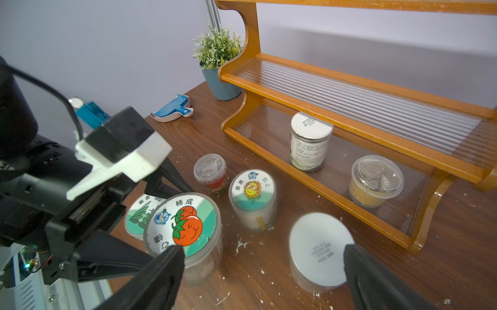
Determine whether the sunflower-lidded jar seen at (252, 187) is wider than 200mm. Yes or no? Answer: no
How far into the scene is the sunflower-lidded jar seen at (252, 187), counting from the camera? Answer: 314mm
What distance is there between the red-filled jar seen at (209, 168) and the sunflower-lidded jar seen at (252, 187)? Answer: 126mm
